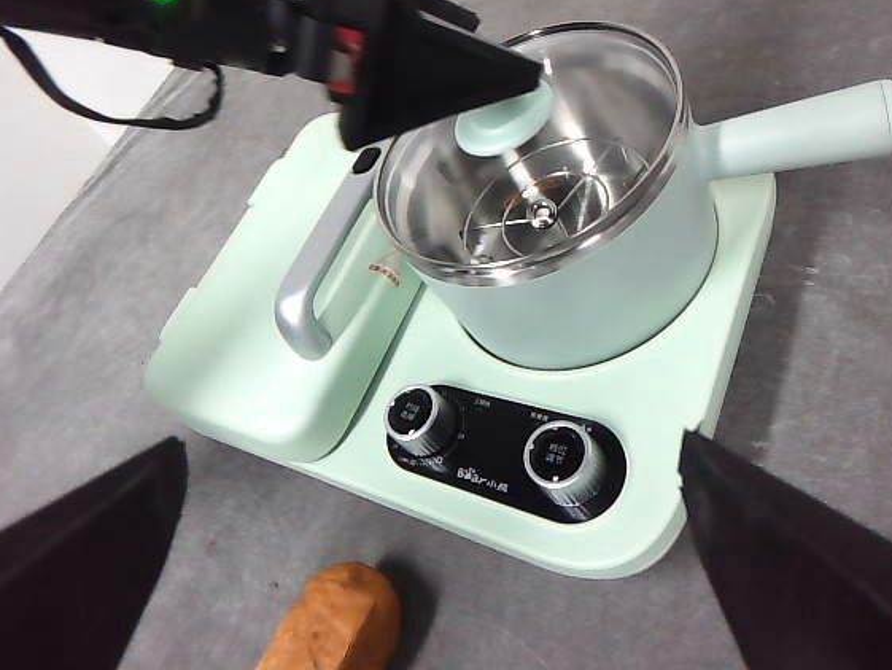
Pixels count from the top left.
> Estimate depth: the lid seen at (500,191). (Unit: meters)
0.369
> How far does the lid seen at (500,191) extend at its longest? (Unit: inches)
6.0
